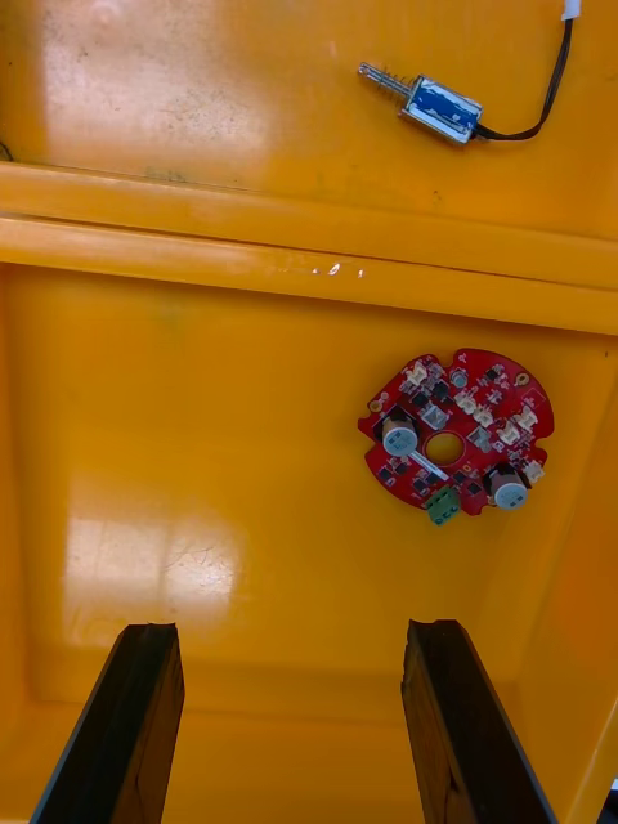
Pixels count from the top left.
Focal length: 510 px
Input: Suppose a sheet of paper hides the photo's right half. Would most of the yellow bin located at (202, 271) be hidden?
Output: No
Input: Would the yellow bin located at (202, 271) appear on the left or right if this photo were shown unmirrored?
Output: Left
